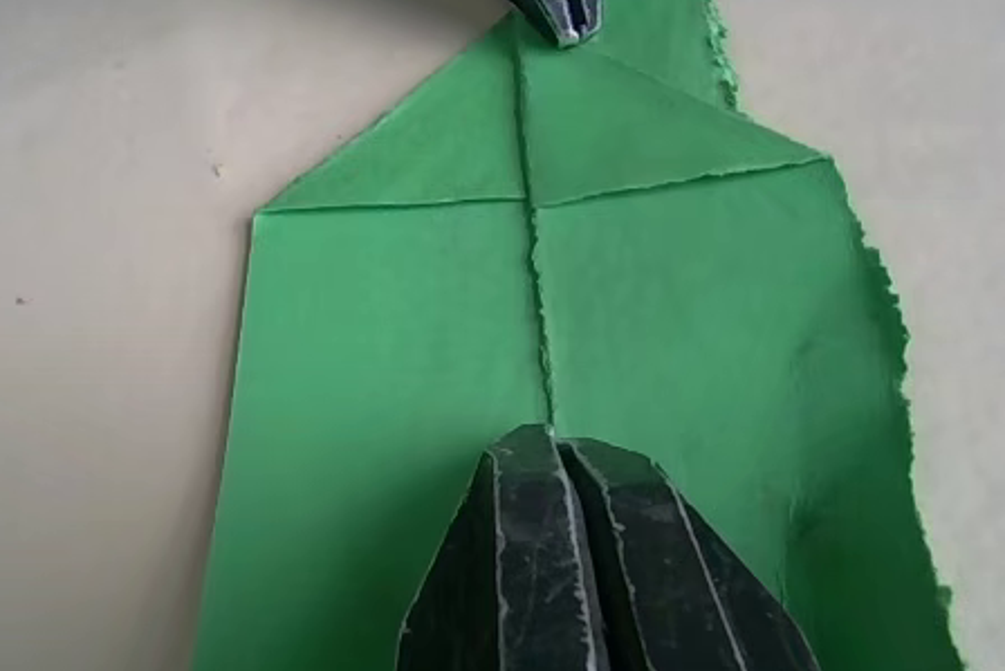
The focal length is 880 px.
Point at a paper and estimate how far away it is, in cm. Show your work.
Pixel: (564, 239)
Edges: (244, 328), (891, 302)
Size in the image = sqrt((891 - 244)**2 + (328 - 302)**2) = 648 px
Actual size ~ 8.7 cm
Distance = focal length * actual size / size in the image = 880 * 8.7 / 648 = 11.8 cm
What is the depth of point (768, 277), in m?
0.113
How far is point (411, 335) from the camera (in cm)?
11.9
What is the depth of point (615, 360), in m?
0.112
